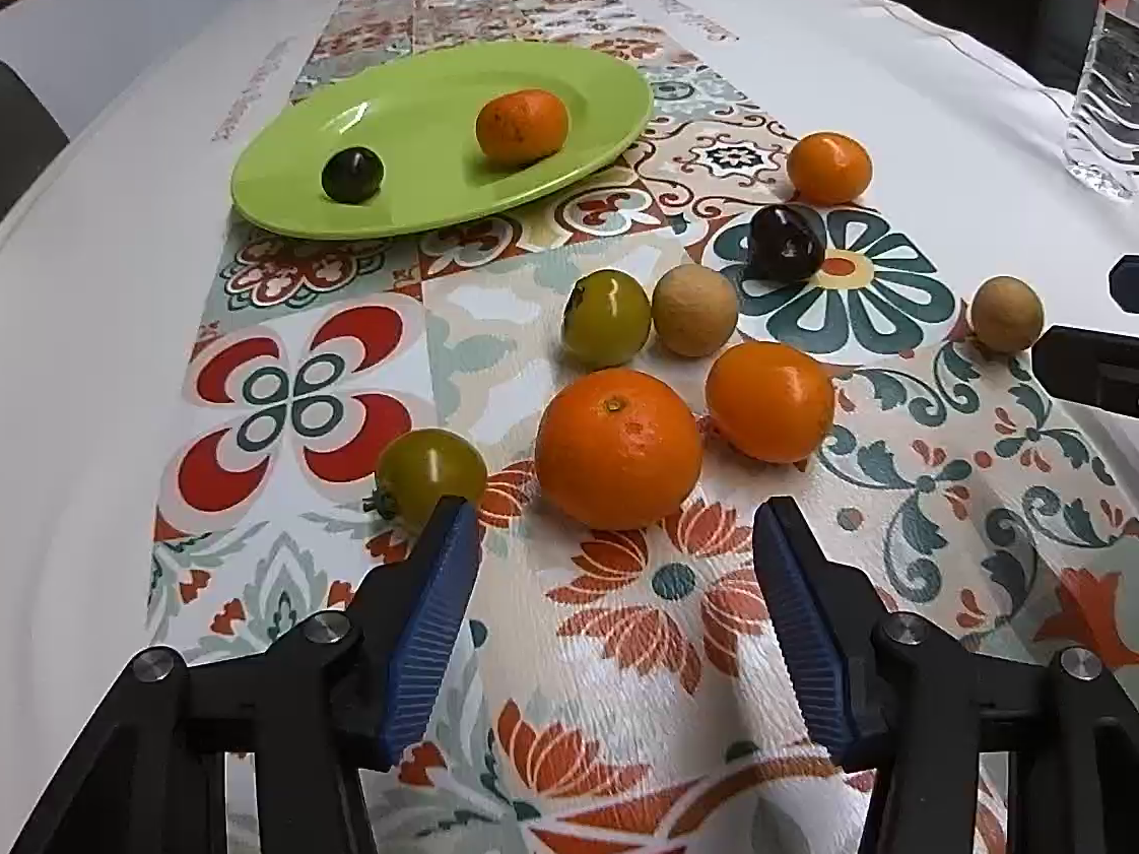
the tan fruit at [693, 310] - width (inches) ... 1
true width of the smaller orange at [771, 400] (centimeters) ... 3
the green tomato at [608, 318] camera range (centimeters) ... 18
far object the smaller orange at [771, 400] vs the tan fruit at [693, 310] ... tan fruit
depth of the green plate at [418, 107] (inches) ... 13
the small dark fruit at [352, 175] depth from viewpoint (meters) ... 0.25
